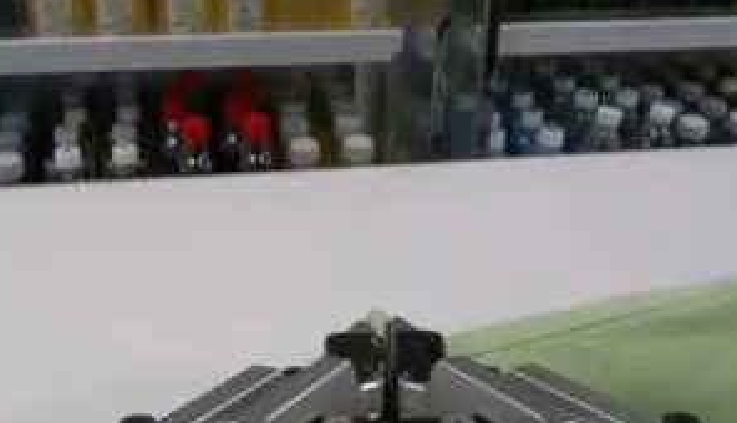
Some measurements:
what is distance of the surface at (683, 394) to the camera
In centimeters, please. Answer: 31.3
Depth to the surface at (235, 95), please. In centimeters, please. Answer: 108.4
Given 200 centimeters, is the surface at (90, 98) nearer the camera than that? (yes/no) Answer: Yes
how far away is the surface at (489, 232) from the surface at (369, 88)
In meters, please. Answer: 0.813
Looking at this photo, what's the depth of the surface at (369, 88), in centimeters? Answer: 120.1
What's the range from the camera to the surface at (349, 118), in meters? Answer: 1.102
